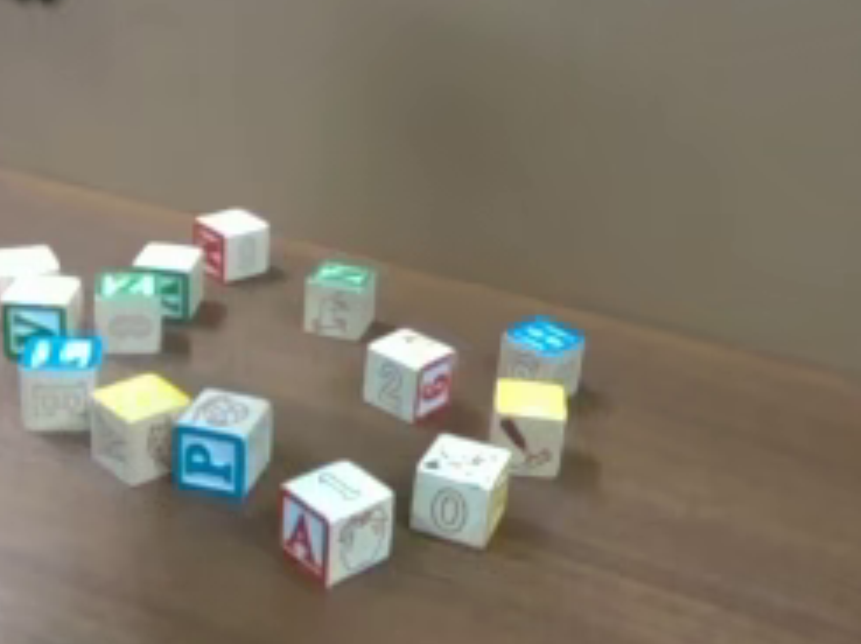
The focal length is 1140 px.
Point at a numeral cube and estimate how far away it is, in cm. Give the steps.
Location: (334, 498)
Edges: (286, 545), (394, 495)
Size in the image = √((394 - 286)² + (545 - 495)²) = 119 px
Physical size ≈ 4.3 cm
Depth = focal length × physical size / size in the image = 1140 × 4.3 / 119 = 41.2 cm
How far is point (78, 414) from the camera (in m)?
0.472
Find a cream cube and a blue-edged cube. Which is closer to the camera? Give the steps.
Cream cube: pixel (526, 400), depth ≈ 47.9 cm
Blue-edged cube: pixel (222, 432), depth ≈ 43.4 cm
Compare the depths: 43.4 < 47.9
Closer: blue-edged cube
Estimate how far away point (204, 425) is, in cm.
43.6
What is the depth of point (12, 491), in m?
0.432
